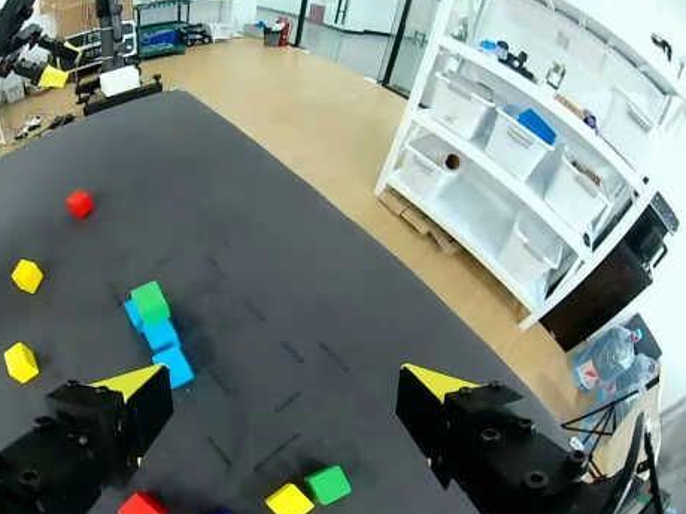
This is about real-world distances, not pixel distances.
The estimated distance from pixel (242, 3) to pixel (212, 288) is 4.21 m.
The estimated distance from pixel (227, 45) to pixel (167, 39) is 0.89 m.
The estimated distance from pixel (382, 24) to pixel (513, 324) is 3.18 m.
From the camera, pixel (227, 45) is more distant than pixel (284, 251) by 2.59 m.
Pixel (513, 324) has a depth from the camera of 1.43 m.
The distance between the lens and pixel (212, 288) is 0.35 m.
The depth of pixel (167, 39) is 2.28 m.
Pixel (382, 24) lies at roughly 2.75 m from the camera.
